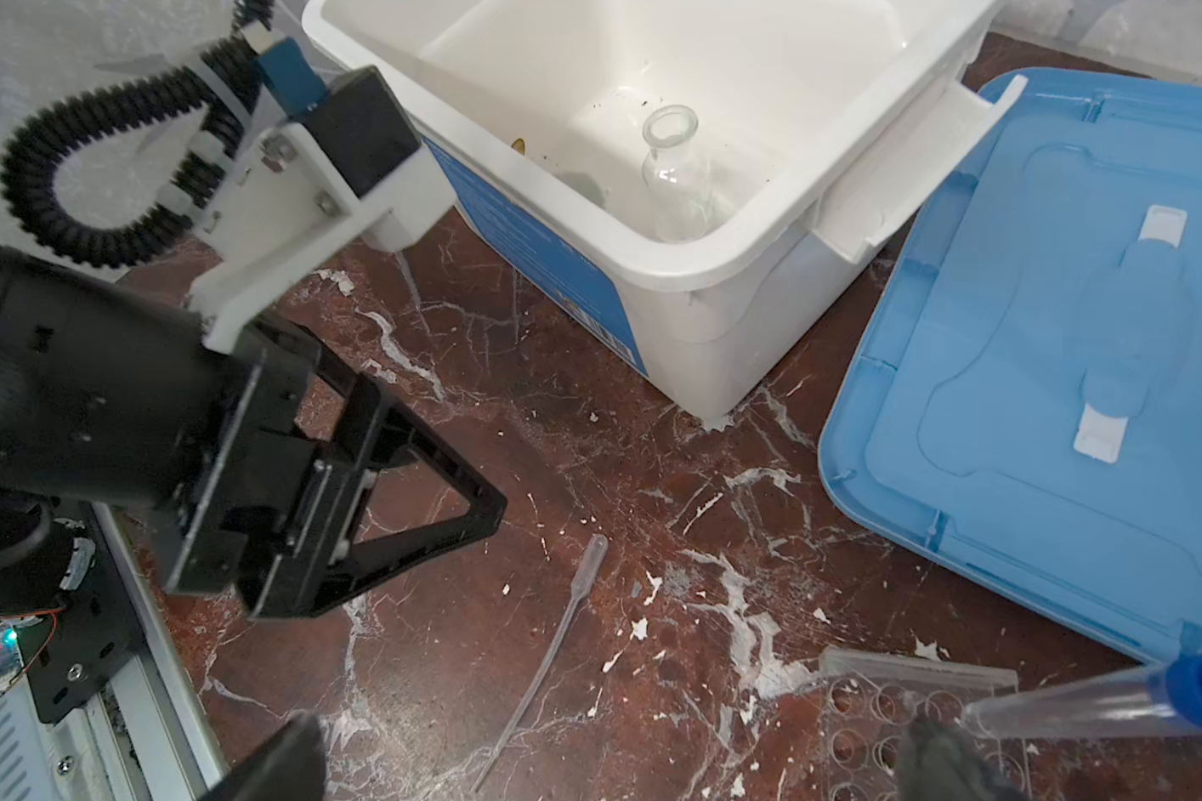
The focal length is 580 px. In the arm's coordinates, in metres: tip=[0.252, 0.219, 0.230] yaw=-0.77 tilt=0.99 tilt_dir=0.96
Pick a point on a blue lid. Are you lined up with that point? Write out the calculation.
Blue lid: at (1137, 417)
Spot straight below the gripper: (702, 745)
Gap right in the picture ≈ 0.237 m
Gap up in the picture ≈ 0.136 m
Picture right, in the arm's axes = (cos(yaw), sin(yaw)) = (cos(-0.77), sin(-0.77)) = (0.718, -0.696)
Picture up, in the arm's axes = (-sin(yaw), cos(yaw)) = (0.696, 0.718)
Move = gap right · picture right + gap up · picture up = 0.237 · (0.718, -0.696) + 0.136 · (0.696, 0.718) = (0.265, -0.067) m
Target = tip + move = (0.252, 0.219) + (0.265, -0.067) = (0.517, 0.152) m
Distance to move = √(0.265² + (-0.067)²) = 0.273 m
Lined up (within 0.02 m)? 0.273 ≥ 0.02, so no
